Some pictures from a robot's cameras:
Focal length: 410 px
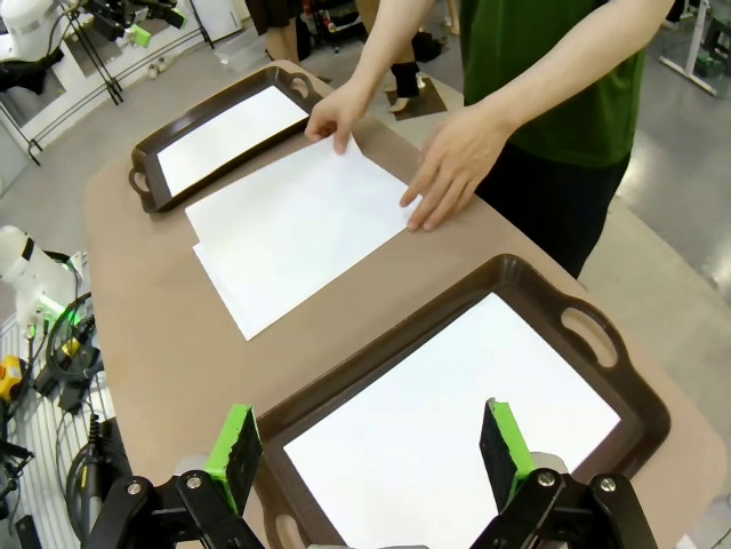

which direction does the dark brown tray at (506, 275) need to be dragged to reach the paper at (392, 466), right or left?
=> left
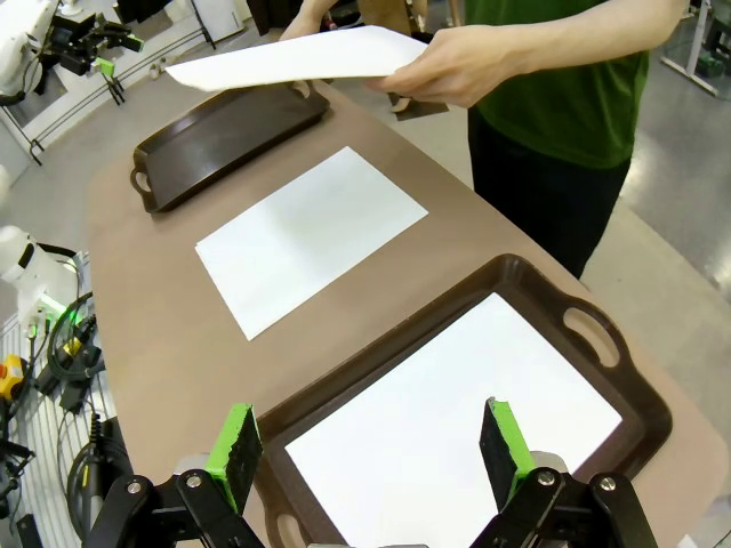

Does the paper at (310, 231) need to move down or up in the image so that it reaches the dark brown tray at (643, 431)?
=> down
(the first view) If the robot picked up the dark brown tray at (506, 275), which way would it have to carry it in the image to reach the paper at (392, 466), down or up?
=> down
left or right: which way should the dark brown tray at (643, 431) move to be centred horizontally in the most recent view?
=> left
